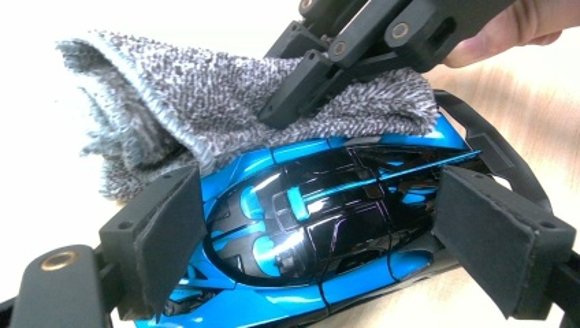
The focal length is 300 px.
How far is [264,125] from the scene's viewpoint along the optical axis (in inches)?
4.85

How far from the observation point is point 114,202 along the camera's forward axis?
0.414ft

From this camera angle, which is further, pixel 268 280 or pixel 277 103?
pixel 277 103

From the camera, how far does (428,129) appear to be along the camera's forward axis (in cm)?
11.7

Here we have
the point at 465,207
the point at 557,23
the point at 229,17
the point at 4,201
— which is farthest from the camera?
the point at 229,17

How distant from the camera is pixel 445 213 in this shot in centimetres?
8.4

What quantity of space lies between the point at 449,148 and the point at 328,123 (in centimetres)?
4.8

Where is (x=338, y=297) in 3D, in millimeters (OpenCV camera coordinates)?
(15, 41, 91)

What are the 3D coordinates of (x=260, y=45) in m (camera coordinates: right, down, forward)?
(-0.019, -0.075, 0.187)

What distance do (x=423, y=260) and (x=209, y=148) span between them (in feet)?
0.259

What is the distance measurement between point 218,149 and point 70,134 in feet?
0.299

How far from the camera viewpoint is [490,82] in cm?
18.7

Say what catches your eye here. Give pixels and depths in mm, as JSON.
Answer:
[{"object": "cloth", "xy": [185, 89], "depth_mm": 98}]

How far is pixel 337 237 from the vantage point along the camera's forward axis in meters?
0.092

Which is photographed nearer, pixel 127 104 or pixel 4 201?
pixel 127 104

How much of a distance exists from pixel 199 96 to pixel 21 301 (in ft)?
0.235

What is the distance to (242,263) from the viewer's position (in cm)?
9.3

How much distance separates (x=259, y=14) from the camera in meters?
0.204
